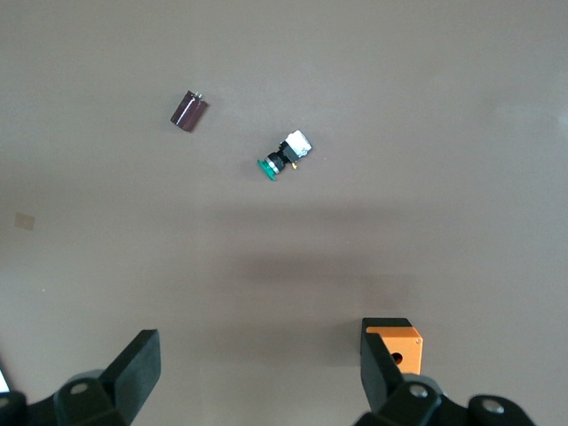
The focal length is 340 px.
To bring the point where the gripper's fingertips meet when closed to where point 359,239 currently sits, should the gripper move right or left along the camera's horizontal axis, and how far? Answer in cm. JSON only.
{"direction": "right", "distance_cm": 12.7}

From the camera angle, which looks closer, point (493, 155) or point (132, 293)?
point (493, 155)

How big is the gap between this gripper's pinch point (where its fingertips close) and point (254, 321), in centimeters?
42.5

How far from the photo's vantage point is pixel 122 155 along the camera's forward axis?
1.704 feet

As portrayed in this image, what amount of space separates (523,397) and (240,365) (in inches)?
19.54

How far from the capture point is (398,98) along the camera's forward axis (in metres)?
0.505

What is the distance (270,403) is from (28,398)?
42.1cm

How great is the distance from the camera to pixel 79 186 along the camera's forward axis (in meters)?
0.528

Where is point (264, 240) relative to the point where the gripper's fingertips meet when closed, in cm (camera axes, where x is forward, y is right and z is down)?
(38.0, -2.4, -1.8)

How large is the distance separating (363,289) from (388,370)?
1.502 ft

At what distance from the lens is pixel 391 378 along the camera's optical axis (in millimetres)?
114

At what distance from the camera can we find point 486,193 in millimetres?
532

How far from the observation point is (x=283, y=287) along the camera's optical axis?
0.559m

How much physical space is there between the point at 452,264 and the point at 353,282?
6.37 inches

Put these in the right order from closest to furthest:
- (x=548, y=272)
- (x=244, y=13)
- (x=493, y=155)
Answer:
(x=244, y=13) < (x=493, y=155) < (x=548, y=272)

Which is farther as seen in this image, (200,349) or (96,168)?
(200,349)

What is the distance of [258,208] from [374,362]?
0.421 m

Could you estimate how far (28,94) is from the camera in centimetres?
50.3

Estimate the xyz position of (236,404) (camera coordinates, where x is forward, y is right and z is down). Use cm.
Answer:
(59.8, -8.7, 33.3)

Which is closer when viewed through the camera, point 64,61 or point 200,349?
point 64,61

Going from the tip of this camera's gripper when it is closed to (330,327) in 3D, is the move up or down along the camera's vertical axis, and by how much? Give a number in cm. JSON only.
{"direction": "down", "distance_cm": 13.0}

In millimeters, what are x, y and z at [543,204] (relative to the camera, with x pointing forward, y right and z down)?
(535, 405, -15)

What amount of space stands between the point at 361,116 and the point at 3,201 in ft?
1.868

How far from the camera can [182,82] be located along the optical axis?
50.0 cm

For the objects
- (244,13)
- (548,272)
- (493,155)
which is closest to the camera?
(244,13)

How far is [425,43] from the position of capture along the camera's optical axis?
492 millimetres

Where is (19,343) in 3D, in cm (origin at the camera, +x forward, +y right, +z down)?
(57.6, -45.0, 21.9)
